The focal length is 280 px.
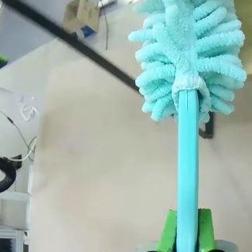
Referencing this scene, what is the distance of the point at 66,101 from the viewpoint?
585 millimetres

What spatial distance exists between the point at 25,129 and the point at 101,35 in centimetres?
93.3

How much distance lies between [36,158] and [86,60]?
236mm

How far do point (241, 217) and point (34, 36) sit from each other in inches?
107.66

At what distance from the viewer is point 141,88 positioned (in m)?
0.150

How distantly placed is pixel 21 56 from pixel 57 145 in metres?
2.423

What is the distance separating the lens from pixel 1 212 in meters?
2.083

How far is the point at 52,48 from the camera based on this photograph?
92.60 inches

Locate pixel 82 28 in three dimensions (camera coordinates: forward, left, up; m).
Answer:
(1.967, 0.337, 0.718)

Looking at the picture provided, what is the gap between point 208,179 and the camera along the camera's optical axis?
363 mm

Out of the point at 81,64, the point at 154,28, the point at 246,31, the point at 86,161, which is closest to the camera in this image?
the point at 154,28

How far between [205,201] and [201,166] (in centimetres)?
4.9

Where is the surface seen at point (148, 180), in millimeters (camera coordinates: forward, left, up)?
(420, -33, -83)

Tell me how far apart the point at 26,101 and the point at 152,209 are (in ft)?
6.821

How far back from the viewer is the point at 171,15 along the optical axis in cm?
13.4

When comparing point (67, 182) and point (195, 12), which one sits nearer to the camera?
point (195, 12)

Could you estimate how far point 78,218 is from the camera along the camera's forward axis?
484 millimetres

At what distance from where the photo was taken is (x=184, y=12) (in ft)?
0.455

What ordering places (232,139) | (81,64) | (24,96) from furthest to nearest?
(24,96) > (81,64) > (232,139)

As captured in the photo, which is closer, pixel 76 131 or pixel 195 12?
pixel 195 12

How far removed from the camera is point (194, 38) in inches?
5.42

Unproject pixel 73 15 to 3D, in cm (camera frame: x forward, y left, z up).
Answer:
(194.5, 40.6, 81.1)

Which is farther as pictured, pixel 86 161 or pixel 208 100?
pixel 86 161
